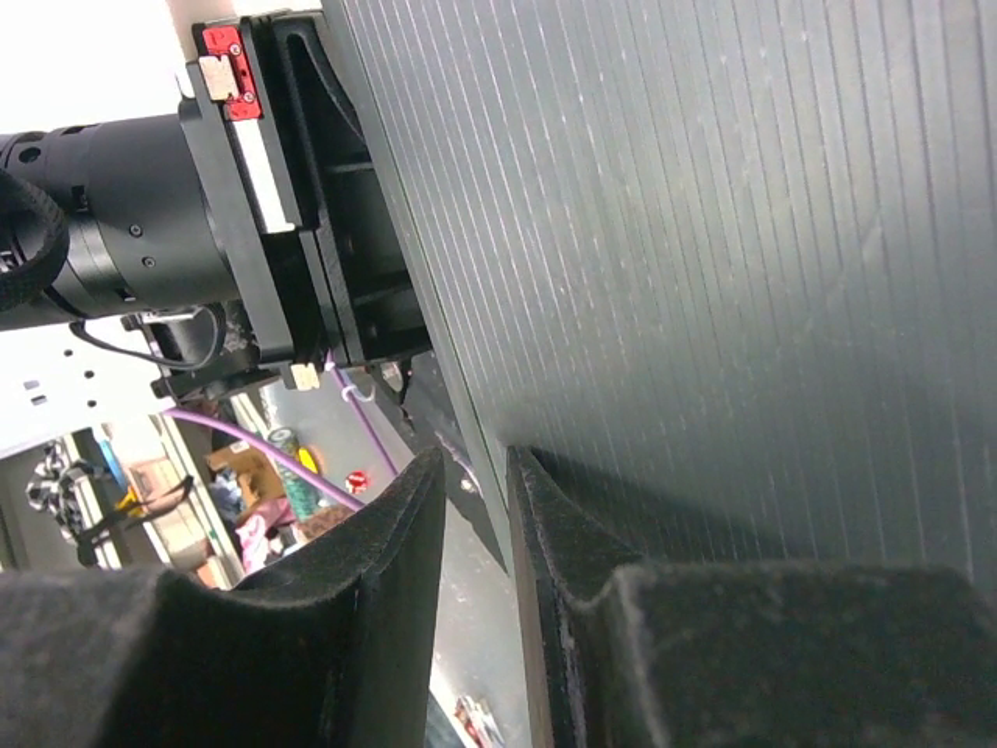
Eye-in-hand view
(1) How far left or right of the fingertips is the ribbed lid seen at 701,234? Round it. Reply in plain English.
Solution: Roughly 3cm right for the ribbed lid seen at 701,234.
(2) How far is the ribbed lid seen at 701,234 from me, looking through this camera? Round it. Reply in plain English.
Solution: Maybe 9cm.
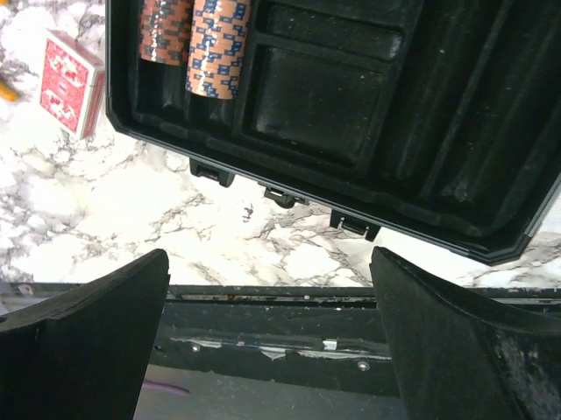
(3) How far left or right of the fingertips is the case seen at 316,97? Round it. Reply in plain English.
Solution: Roughly 3cm right for the case seen at 316,97.
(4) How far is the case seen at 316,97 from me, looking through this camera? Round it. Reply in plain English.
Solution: Maybe 26cm.
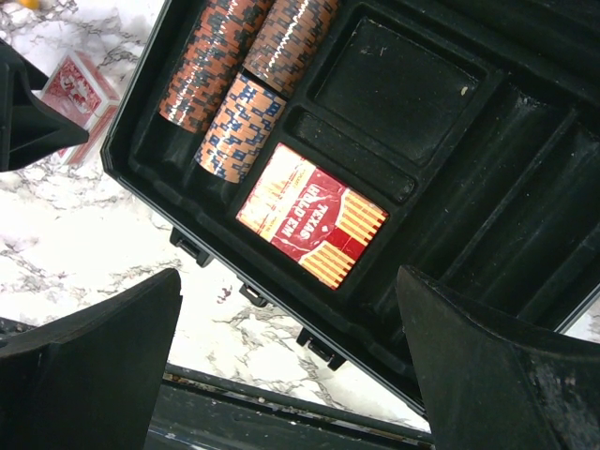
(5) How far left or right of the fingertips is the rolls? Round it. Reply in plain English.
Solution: Roughly 4cm left for the rolls.
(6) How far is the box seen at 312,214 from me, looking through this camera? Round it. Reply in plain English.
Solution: Maybe 26cm.
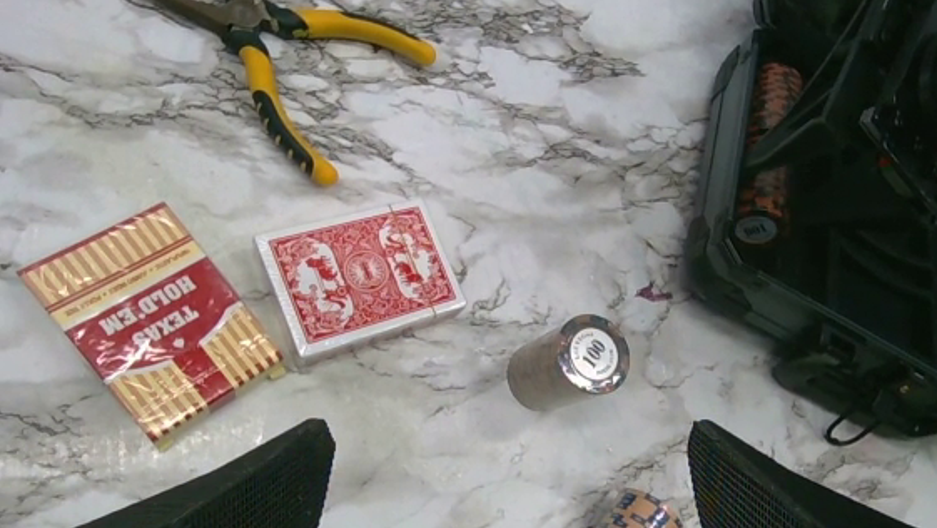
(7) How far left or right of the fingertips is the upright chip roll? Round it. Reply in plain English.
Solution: Roughly 2cm right for the upright chip roll.
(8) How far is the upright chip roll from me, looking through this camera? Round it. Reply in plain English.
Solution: Maybe 31cm.
